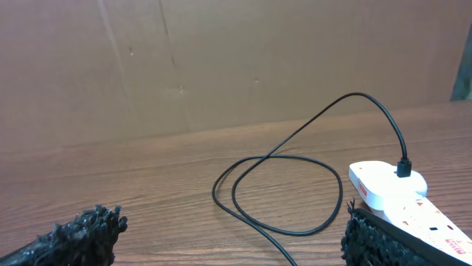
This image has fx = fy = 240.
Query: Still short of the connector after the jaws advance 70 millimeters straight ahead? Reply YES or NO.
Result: YES
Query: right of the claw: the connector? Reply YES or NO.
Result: YES
